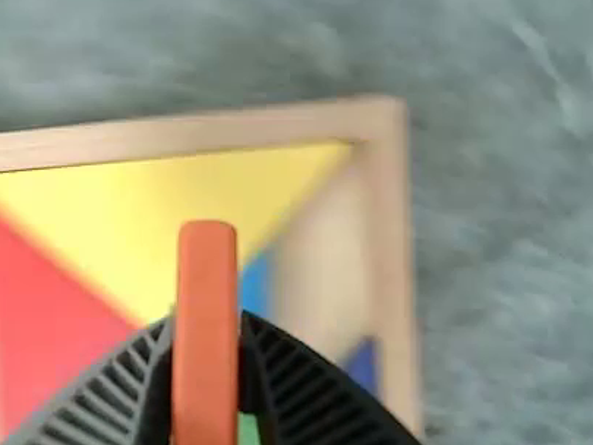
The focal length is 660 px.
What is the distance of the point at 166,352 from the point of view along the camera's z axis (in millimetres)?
114

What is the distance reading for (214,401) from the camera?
0.103 metres

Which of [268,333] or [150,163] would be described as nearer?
[268,333]

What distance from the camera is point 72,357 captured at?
0.169 m

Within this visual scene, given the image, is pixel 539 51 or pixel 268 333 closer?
pixel 268 333

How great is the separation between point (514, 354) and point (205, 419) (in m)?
0.111

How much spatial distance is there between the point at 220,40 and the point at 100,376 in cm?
10.4

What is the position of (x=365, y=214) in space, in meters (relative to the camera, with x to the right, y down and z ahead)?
(0.018, -0.002, 0.178)

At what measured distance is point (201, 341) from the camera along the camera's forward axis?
0.353ft

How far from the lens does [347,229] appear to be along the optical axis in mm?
178

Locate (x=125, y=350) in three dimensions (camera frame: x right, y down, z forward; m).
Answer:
(-0.030, 0.022, 0.112)

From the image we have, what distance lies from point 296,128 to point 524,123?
0.062m

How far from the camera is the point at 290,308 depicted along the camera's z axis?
0.179 metres

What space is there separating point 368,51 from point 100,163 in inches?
3.01

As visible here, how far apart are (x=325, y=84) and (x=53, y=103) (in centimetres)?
7.3

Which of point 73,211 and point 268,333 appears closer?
point 268,333

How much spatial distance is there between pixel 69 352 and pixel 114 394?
0.249 ft

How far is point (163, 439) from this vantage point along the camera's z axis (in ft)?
0.348

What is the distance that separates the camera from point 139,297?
168mm

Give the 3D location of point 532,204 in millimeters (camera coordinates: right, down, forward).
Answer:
(64, -5, 183)

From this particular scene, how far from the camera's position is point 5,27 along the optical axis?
0.572 feet
